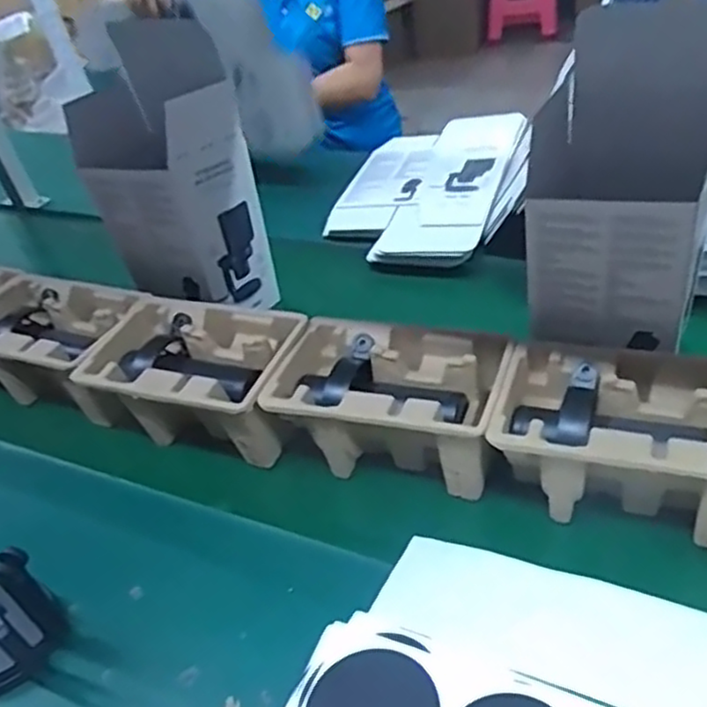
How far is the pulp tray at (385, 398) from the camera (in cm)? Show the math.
Opposite edges: (265, 385), (488, 422)
True size ≈ 23.3 cm
Apparent size = √((488 - 265)² + (422 - 385)²) = 226 px
Focal length ≈ 690 px
Distance = focal length · true size / apparent size = 690 · 23.3 / 226 = 71.1 cm
